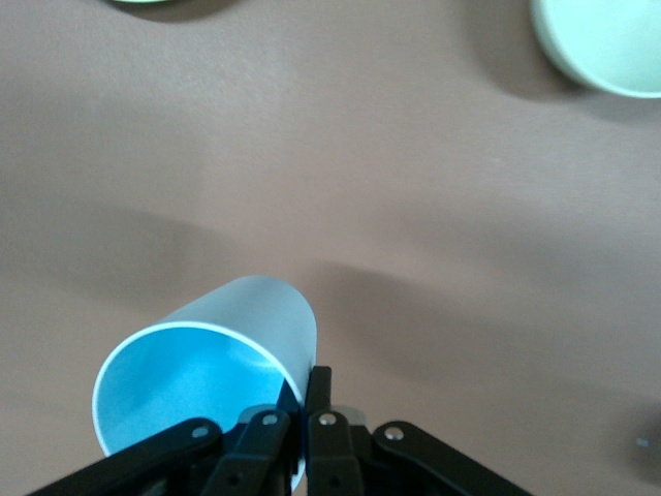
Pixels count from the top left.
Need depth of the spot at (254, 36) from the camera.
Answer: Approximately 27.3 centimeters.
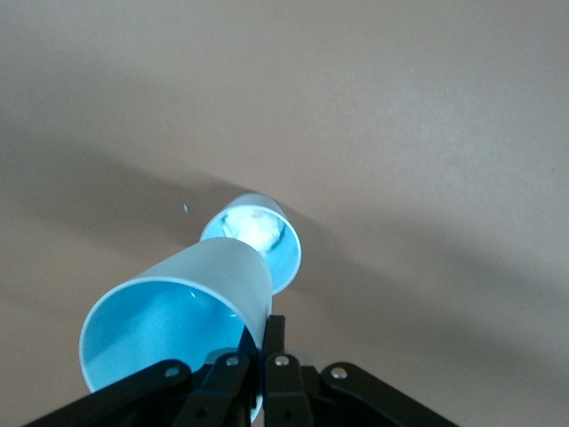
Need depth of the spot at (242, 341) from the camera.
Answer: Approximately 13.8 centimeters.
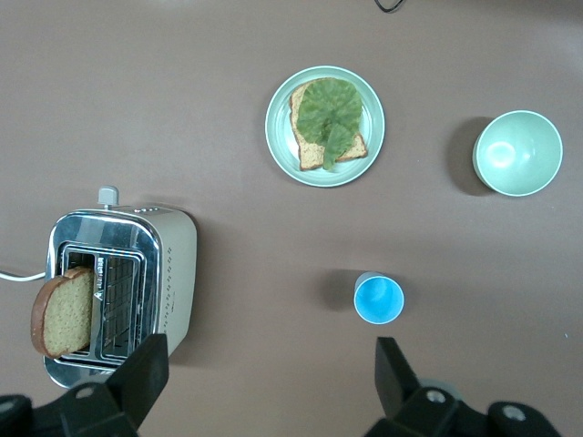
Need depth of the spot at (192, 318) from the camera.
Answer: Approximately 64.9 centimeters.
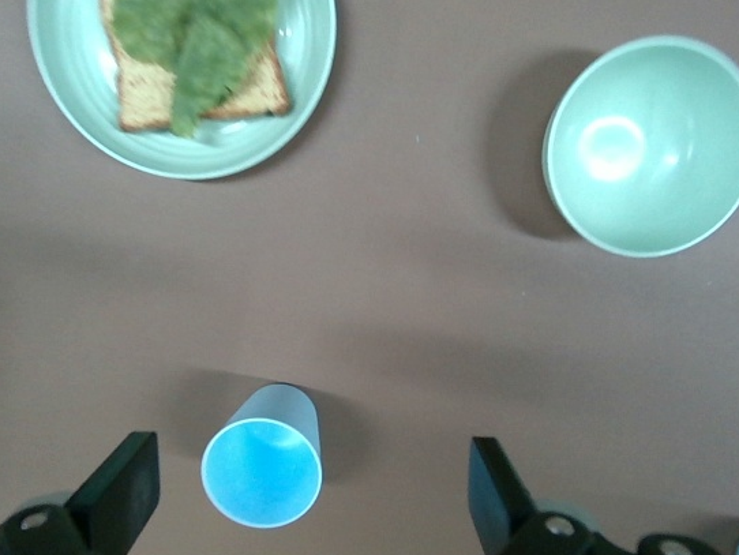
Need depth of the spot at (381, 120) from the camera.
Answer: Approximately 37.8 centimeters.
